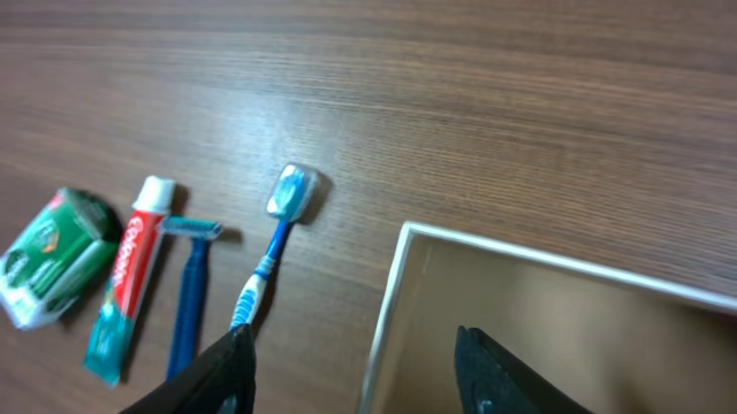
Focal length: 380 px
1. to reach the green soap carton located at (60, 253) do the jaws go right? Return JSON.
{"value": false}
2. In the direction the gripper is pointing, how far off is the green soap carton located at (60, 253), in inches? Return JSON.
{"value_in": 5.4}
